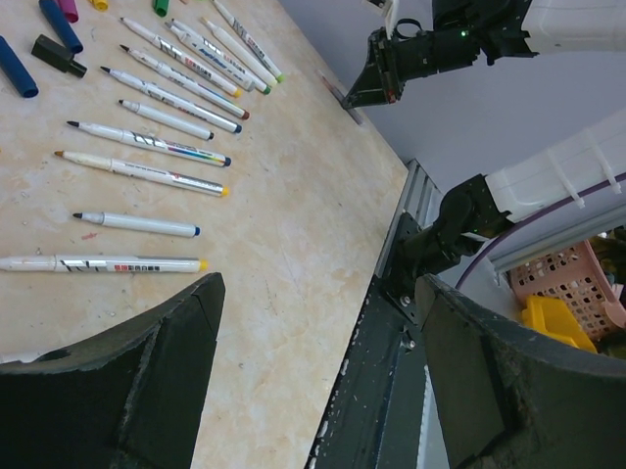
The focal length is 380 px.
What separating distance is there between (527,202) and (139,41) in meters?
0.437

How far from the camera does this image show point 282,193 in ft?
1.360

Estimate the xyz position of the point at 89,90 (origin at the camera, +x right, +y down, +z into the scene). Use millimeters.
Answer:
(-173, -112, 296)

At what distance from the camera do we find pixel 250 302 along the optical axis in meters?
0.317

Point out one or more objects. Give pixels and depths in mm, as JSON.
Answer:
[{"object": "pink basket", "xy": [568, 283], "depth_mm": 768}]

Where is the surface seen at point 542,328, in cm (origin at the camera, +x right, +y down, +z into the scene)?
(44.4, 18.2, 72.8)

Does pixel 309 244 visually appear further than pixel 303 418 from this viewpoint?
Yes

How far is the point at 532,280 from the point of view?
81.7 centimetres

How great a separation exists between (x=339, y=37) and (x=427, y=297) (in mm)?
680

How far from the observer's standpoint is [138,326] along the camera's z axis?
9.4 centimetres

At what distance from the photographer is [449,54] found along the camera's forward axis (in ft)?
1.721

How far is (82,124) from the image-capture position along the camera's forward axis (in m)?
0.272

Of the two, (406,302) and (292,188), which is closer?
(292,188)

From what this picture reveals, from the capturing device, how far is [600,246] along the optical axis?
84.2cm

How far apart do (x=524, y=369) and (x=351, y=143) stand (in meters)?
0.560

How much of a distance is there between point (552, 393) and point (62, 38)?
1.234 feet

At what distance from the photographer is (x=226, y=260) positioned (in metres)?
0.319
